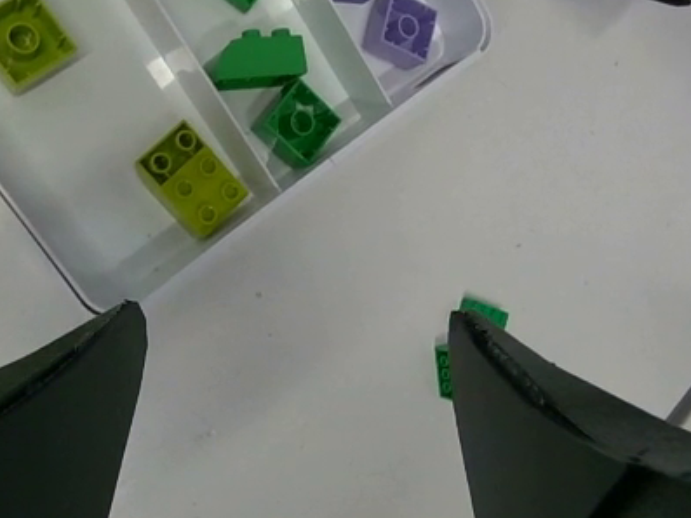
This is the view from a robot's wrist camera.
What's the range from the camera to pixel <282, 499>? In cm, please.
37.2 centimetres.
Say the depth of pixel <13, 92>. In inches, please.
11.5 inches.
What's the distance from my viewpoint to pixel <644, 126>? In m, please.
0.514 metres.
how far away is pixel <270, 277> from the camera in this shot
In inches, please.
14.4 inches.
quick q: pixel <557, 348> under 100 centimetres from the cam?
Yes.
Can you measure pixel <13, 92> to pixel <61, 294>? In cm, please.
9.3 centimetres.
